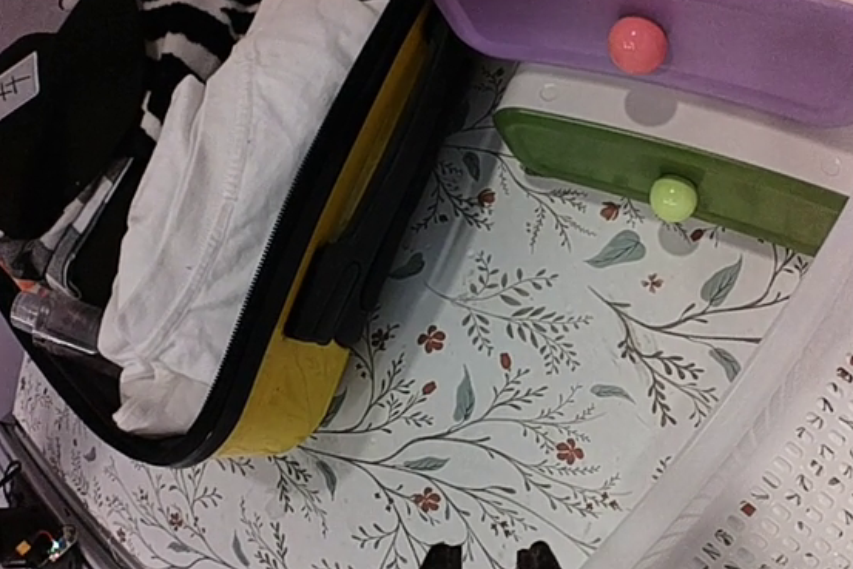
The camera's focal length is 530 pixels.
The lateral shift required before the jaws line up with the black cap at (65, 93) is 26.4 cm to the left.
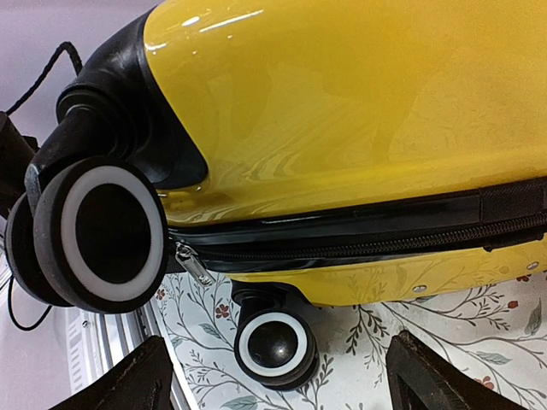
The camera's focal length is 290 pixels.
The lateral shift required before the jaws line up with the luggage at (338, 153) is 2.1 cm to the right.
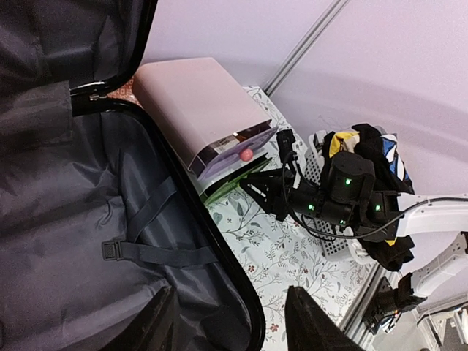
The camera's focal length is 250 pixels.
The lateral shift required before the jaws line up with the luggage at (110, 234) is 18.1 cm to the left.
